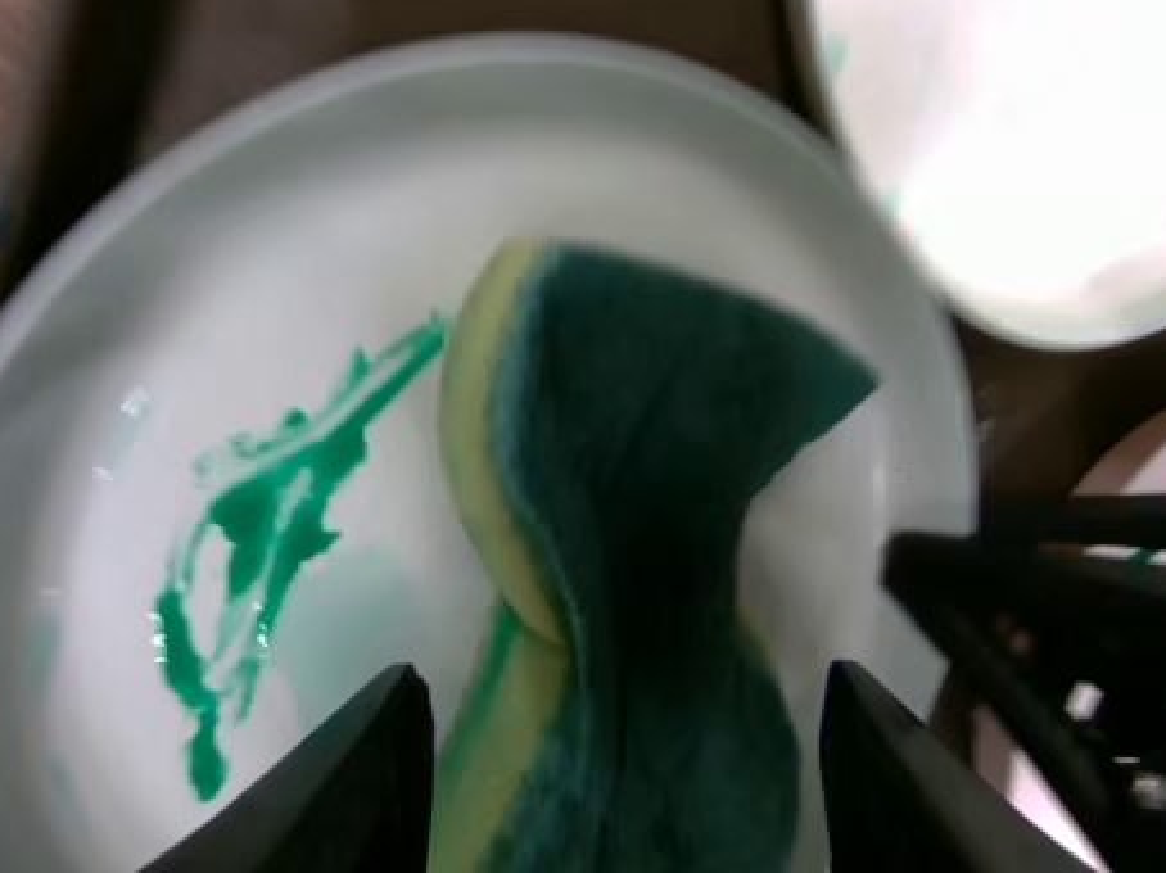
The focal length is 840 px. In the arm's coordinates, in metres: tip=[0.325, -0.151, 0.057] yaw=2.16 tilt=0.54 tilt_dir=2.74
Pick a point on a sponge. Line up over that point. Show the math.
Sponge: at (640, 388)
Going straight down, the gripper lands at: (504, 584)
Offset right in the picture ≈ 0.019 m
Offset up in the picture ≈ 0.030 m
Picture right, in the arm's axes = (cos(yaw), sin(yaw)) = (cos(2.16), sin(2.16)) = (-0.556, 0.831)
Picture up, in the arm's axes = (-sin(yaw), cos(yaw)) = (-0.831, -0.556)
Move = offset right × picture right + offset up × picture up = 0.019 × (-0.556, 0.831) + 0.030 × (-0.831, -0.556) = (-0.035, -0.001) m
Target = tip + move = (0.325, -0.151) + (-0.035, -0.001) = (0.290, -0.152) m
Length of the move = √((-0.035)² + (-0.001)²) = 0.035 m
Lined up before the move (within 0.02 m)? 0.035 ≥ 0.02, so no
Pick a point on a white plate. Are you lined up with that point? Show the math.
White plate: at (309, 232)
Going straight down, the gripper lands at: (504, 584)
Offset right in the picture ≈ -0.024 m
Offset up in the picture ≈ 0.054 m
Picture right, in the arm's axes = (cos(yaw), sin(yaw)) = (cos(2.16), sin(2.16)) = (-0.556, 0.831)
Picture up, in the arm's axes = (-sin(yaw), cos(yaw)) = (-0.831, -0.556)
Move = offset right × picture right + offset up × picture up = -0.024 × (-0.556, 0.831) + 0.054 × (-0.831, -0.556) = (-0.032, -0.050) m
Target = tip + move = (0.325, -0.151) + (-0.032, -0.050) = (0.293, -0.201) m
Length of the move = √((-0.032)² + (-0.050)²) = 0.059 m
Lined up (within 0.02 m)? 0.059 ≥ 0.02, so no
